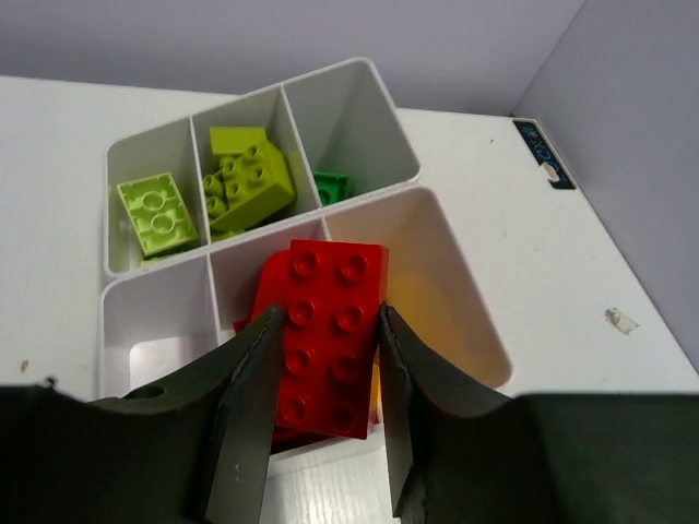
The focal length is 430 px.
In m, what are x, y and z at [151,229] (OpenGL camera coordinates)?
(-0.117, 0.023, -0.251)

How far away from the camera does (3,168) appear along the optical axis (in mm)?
296

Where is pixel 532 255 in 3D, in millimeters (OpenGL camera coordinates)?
(166, 11, -389)

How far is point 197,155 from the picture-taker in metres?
0.227

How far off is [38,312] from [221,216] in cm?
13.0

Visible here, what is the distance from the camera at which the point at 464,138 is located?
46.0 cm

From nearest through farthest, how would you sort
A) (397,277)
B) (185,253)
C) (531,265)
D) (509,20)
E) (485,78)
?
(185,253)
(397,277)
(531,265)
(509,20)
(485,78)

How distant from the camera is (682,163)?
1.206 ft

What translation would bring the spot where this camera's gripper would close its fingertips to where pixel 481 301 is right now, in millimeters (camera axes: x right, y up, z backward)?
(58, 3, -19)

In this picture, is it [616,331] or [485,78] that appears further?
[485,78]

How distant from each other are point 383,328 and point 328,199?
16.0cm

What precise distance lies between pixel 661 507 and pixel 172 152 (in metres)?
0.277

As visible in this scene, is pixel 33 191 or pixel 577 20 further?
pixel 577 20

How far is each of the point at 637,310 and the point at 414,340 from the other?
369 millimetres

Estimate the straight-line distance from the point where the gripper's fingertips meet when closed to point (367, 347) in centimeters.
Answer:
2.0

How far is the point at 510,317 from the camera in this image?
0.343 metres

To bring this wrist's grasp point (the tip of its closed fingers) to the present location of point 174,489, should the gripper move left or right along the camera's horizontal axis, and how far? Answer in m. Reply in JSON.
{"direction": "left", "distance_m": 0.018}

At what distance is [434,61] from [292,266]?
41.5 centimetres

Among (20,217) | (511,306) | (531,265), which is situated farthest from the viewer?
(531,265)

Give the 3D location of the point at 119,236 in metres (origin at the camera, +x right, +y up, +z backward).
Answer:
(-0.126, 0.018, -0.232)

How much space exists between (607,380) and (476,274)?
13.0 cm

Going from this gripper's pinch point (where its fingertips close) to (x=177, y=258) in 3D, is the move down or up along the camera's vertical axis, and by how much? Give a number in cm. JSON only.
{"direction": "up", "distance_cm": 2.1}

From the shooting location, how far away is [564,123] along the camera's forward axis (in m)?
0.481

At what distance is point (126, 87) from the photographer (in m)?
0.369

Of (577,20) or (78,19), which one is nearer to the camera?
(78,19)

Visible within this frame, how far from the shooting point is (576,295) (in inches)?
14.77

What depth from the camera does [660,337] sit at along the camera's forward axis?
0.374 meters
